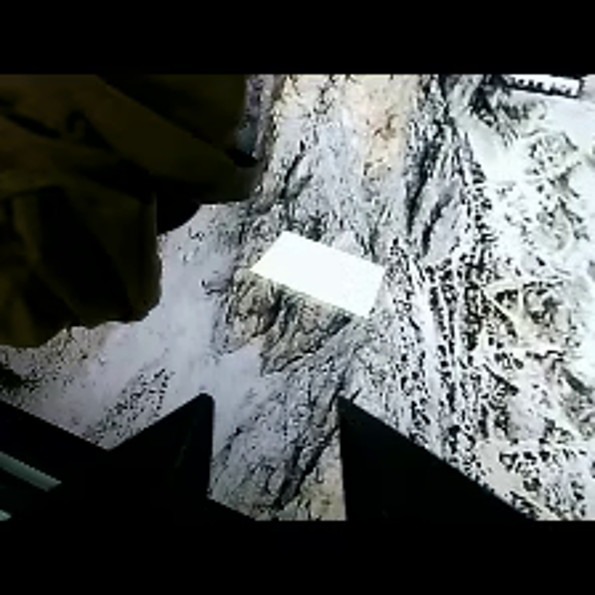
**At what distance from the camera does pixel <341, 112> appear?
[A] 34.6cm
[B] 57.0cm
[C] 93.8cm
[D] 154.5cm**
[A]

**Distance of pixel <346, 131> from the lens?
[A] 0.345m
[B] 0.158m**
[A]

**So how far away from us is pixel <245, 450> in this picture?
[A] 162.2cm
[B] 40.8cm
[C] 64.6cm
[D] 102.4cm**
[B]

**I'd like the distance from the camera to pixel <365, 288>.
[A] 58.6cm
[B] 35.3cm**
[B]

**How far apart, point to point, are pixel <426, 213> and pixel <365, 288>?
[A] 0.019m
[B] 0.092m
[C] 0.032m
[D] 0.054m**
[D]

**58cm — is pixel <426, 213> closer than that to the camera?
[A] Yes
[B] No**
[A]

